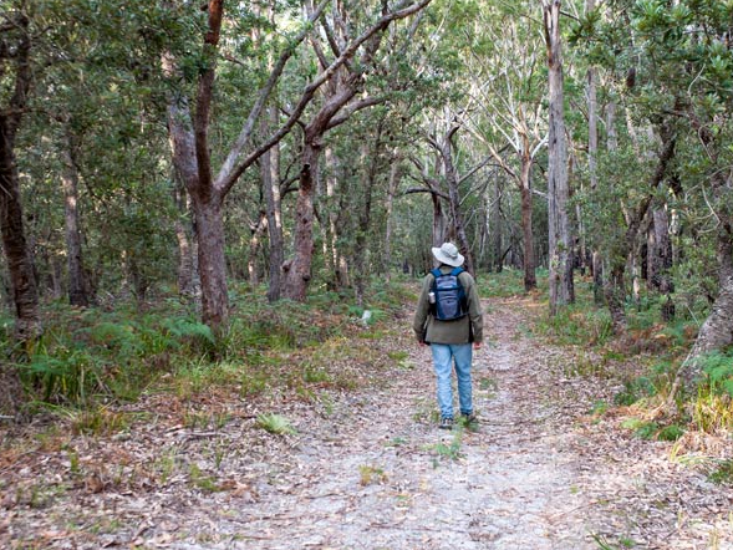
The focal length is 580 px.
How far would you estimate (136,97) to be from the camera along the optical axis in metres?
6.54

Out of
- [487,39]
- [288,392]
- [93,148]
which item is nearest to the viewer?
[288,392]

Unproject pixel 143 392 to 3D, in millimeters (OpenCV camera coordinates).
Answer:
(-2476, 1307, 6508)

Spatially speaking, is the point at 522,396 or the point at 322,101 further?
the point at 322,101

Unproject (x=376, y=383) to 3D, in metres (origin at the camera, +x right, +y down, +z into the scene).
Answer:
(0.15, 1.67, 8.98)

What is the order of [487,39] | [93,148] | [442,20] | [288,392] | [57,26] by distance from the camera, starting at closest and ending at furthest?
[57,26], [288,392], [93,148], [442,20], [487,39]

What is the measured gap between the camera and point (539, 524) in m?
4.01

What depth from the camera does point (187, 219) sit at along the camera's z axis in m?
14.6

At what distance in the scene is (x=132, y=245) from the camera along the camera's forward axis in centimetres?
1338

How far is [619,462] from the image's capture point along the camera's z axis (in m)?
5.12

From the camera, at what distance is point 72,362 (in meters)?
6.15

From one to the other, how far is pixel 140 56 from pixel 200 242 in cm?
314

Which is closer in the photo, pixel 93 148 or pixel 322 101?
pixel 93 148

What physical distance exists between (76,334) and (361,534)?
5125mm

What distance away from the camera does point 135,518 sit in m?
3.89

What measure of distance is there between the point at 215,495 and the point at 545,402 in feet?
16.1

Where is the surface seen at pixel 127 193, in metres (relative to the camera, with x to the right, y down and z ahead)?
(-4.18, -1.43, 10.25)

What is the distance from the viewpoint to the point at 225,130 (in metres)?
17.6

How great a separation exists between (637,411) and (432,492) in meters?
2.91

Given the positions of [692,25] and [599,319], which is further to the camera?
[599,319]

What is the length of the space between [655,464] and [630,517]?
1.08 m

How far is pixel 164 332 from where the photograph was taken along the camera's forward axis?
8472mm

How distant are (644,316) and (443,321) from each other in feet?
26.4
